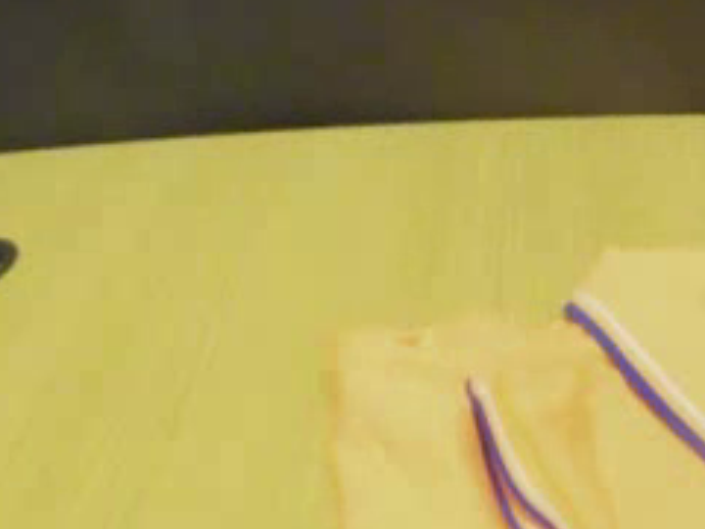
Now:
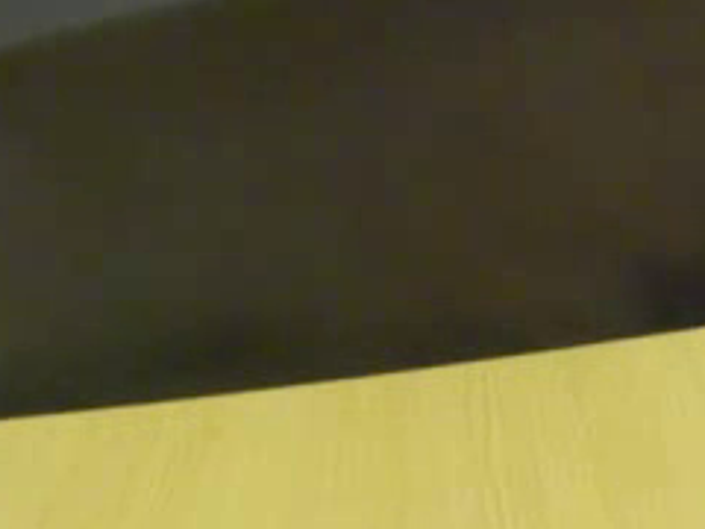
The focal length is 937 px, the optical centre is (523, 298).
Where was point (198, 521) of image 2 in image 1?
[283, 213]
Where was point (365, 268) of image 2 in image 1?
[436, 56]
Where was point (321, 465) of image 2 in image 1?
[382, 184]
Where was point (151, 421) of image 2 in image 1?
[252, 156]
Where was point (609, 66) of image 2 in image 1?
out of view
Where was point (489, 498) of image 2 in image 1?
[503, 208]
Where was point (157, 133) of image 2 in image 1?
out of view
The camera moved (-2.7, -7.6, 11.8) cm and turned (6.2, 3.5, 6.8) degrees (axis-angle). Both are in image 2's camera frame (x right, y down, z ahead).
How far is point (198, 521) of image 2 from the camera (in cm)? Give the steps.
In image 1: (283, 213)
Lens distortion: too large to triangulate
Depth: about 32.1 cm
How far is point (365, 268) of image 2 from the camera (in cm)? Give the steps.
In image 1: (436, 56)
Lens distortion: too large to triangulate
Depth: about 40.8 cm
